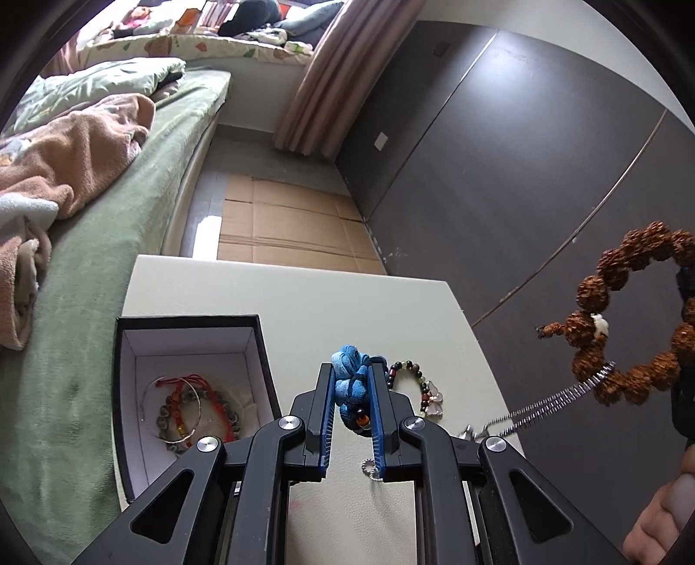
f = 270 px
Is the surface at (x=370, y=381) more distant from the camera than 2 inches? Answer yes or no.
Yes
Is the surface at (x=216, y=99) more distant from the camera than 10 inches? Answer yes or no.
Yes
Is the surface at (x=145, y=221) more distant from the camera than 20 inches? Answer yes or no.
No
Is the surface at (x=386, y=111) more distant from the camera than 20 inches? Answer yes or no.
Yes
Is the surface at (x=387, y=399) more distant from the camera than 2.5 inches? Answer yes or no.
Yes
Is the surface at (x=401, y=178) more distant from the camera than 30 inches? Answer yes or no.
Yes
